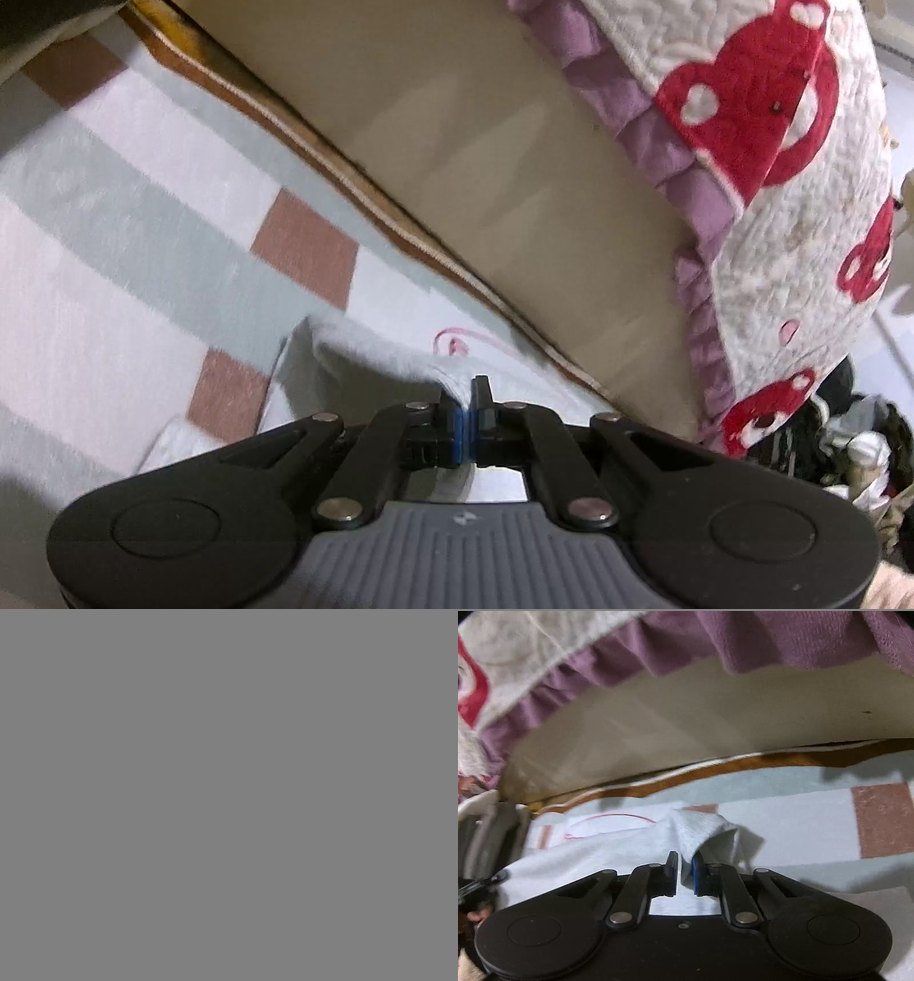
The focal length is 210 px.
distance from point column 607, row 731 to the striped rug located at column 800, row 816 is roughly 230 millimetres
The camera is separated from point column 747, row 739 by 202 millimetres.
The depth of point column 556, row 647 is 119 millimetres.
